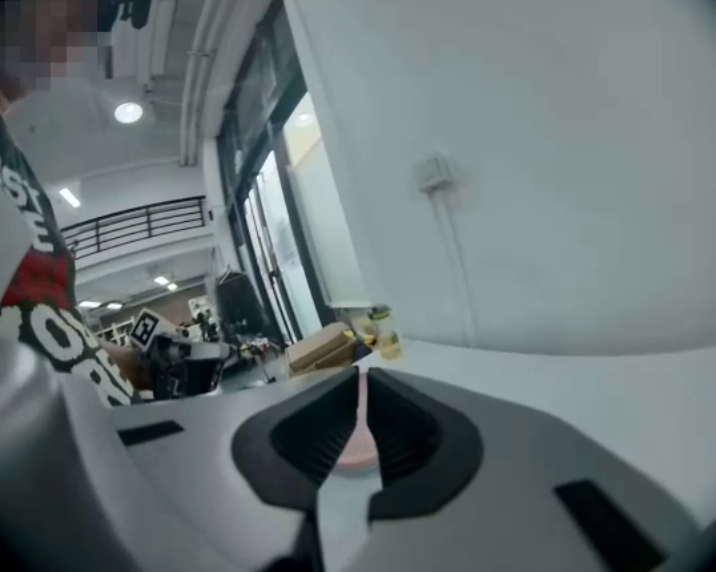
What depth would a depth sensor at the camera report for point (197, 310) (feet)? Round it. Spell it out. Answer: Fifteen feet
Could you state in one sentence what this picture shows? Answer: The picture shows a wide-angle view from behind a dark gripper at a white surface, with a person and a cluttered workspace in the background.
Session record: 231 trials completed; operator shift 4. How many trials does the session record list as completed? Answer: 231 trials
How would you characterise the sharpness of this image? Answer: Somewhat soft and slightly blurry.
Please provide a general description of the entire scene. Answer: A dark gripper is seen close up above a white surface, with something pink visible between its jaws. A pale wall with a small white fixture and a cable rises on the right, while a person in a dark shirt with bold lettering stands on the left. Behind them is a large indoor space with tall windows, a railed upper level and assorted equipment.
